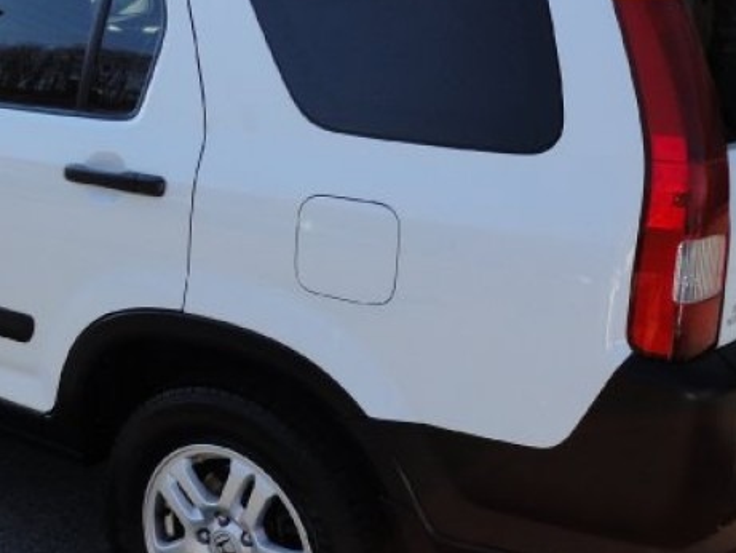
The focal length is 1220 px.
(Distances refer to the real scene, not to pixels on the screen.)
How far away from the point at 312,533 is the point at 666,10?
48.1 inches

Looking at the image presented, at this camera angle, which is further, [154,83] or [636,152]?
[154,83]

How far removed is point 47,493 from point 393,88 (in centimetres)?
197

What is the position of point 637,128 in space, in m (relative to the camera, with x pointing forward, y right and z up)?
(2.09, 0.45, 0.25)

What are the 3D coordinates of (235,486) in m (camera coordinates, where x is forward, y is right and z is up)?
(2.64, -0.29, -0.45)

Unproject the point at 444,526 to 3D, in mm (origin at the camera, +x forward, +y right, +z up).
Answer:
(2374, 141, -472)

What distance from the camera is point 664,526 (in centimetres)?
223

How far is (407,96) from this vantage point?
7.49ft

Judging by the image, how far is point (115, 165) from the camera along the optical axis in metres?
2.58

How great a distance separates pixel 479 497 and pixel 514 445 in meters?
0.14

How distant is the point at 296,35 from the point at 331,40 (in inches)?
3.1

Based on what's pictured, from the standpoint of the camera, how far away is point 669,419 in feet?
7.07

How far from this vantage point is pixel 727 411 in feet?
7.17

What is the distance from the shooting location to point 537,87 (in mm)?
2167

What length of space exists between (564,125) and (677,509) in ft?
2.28

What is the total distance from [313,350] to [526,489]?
0.47 meters

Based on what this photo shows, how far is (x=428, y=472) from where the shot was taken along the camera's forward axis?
7.73ft

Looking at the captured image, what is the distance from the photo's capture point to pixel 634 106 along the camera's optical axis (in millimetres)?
2092

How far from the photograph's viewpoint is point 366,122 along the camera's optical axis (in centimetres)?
232

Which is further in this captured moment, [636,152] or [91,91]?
[91,91]
